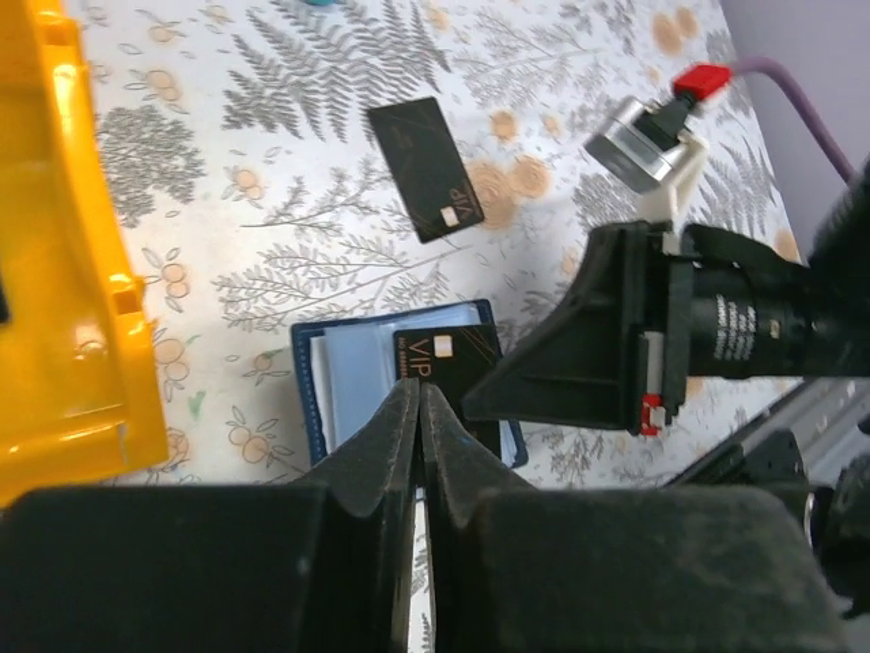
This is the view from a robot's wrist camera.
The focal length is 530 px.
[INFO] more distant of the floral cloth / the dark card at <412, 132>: the dark card
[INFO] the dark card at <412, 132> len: 0.084 m
